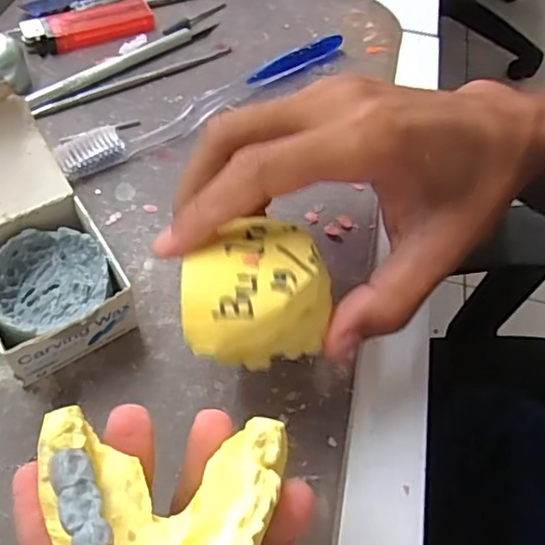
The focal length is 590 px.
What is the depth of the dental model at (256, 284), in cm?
20.8
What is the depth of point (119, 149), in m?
0.322
